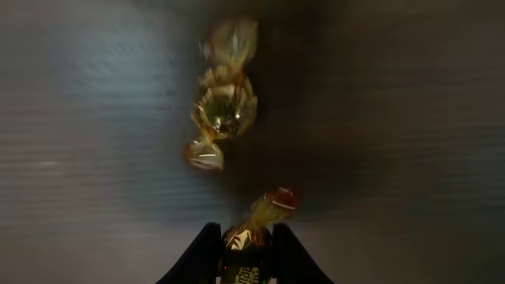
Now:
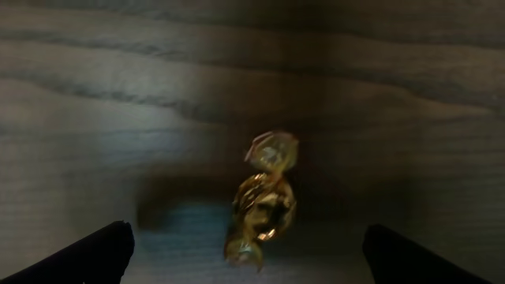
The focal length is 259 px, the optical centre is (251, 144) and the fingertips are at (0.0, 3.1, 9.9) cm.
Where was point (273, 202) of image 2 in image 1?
[231, 93]
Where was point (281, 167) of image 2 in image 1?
[241, 58]
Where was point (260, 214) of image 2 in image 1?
[218, 109]
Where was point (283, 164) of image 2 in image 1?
[243, 54]
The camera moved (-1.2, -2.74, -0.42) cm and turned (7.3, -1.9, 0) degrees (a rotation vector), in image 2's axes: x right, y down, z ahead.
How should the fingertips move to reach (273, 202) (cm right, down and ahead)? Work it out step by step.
In image 1: (231, 93)
Lens distortion: small
Corrected for the turn = (231, 93) rotated by (-7.3, 1.9, 0) degrees = (240, 127)
Shift in y = 127 − 202 = -75 px
Pixels from centre = 127 − 144 = -17 px
Depth = (focal length × move down − pixels from centre × move ahead) / shift = (259 × (-2.74) − (-17) × (-0.42)) / (-75) = (-709.66 − 7.14) / (-75) = -716.8 / (-75) = 9.6 cm
Right of the camera = (x − centre x) × depth / focal length = (273 − 251) × 9.6 / 259 = 0.8 cm
Down from the camera = (y − centre y) × depth / focal length = (202 − 144) × 9.6 / 259 = 2.1 cm
Offset = (right, down, depth) − fingertips = (0.8, 2.1, 9.6) − (0.0, 3.1, 9.9) = (0.8, -1.0, -0.3) cm
Between the fingers? yes
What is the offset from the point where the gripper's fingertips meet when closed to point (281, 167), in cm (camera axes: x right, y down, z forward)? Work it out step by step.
In image 1: (241, 58)
Lens distortion: small
Corrected for the turn = (241, 58) rotated by (-7.3, 1.9, 0) degrees = (250, 93)
Shift in y = 93 − 167 = -74 px
Pixels from centre = 93 − 144 = -51 px
Depth = (focal length × move down − pixels from centre × move ahead) / shift = (259 × (-2.74) − (-51) × (-0.42)) / (-74) = (-709.66 − 21.42) / (-74) = -731.08 / (-74) = 9.9 cm
Right of the camera = (x − centre x) × depth / focal length = (281 − 251) × 9.9 / 259 = 1.1 cm
Down from the camera = (y − centre y) × depth / focal length = (167 − 144) × 9.9 / 259 = 0.9 cm
Offset = (right, down, depth) − fingertips = (1.1, 0.9, 9.9) − (0.0, 3.1, 9.9) = (1.1, -2.2, 0.0) cm
Between the fingers? no
